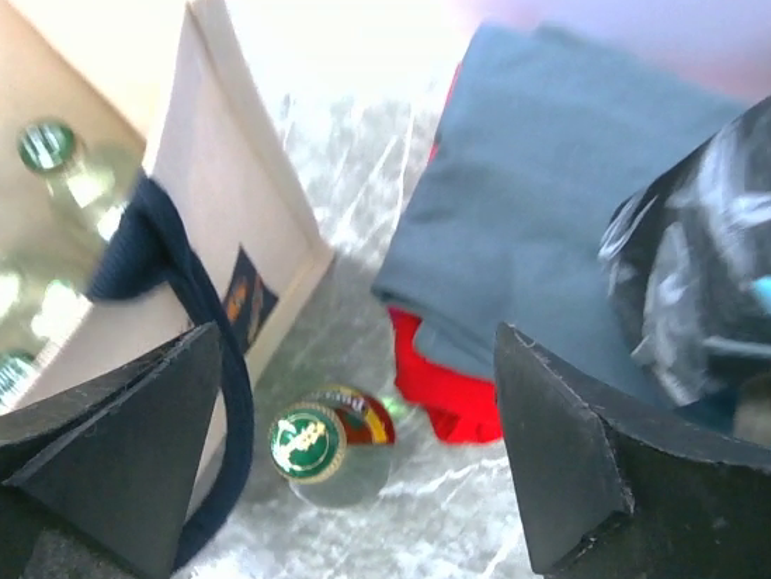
Q1. From the camera's view, is the green Chang cap seen at (48,141) positioned to the right of the gripper?
(1) Yes
(2) No
A1. (2) No

Q2. In camera-relative terms, what left/right, up/down and forward/back movement carries the Perrier bottle seen at (332,441) to the position of the green Chang cap seen at (48,141)?
(1) 5.5 inches to the right, then 4.8 inches down, then 2.4 inches forward
(2) 5.5 inches to the right, then 4.8 inches up, then 2.4 inches forward
(3) 5.5 inches to the left, then 4.8 inches down, then 2.4 inches forward
(4) 5.5 inches to the left, then 4.8 inches up, then 2.4 inches forward
A2. (4) 5.5 inches to the left, then 4.8 inches up, then 2.4 inches forward

